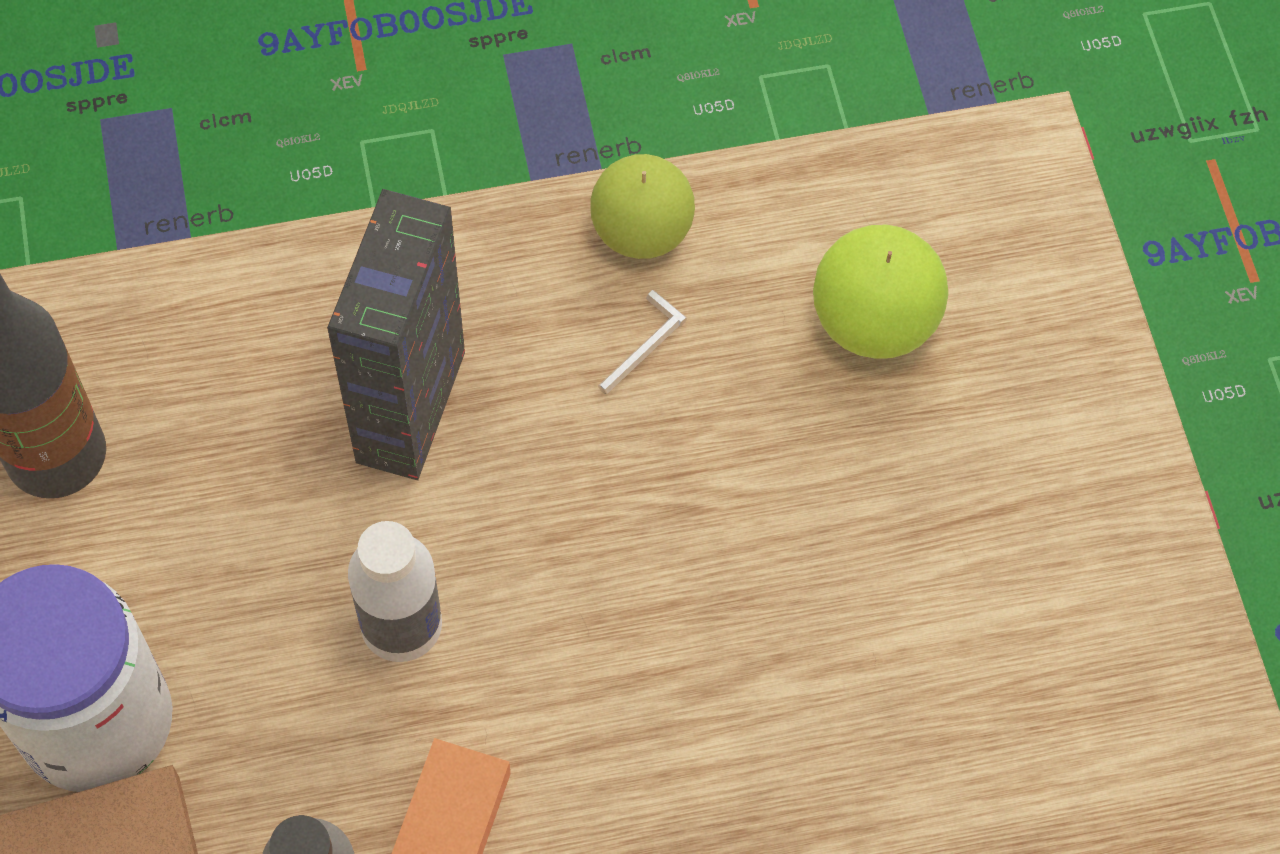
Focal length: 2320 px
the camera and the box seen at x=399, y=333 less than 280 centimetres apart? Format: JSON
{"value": true}

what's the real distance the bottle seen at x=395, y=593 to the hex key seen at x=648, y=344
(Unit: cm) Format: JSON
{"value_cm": 25}

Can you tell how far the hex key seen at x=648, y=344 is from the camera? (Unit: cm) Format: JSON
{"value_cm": 140}

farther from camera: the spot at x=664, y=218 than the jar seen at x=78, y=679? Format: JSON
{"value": true}

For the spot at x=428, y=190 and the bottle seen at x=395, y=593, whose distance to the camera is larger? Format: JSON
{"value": "spot at x=428, y=190"}

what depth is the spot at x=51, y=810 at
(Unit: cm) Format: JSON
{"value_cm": 125}

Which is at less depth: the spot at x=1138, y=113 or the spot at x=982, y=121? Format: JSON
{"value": "spot at x=982, y=121"}

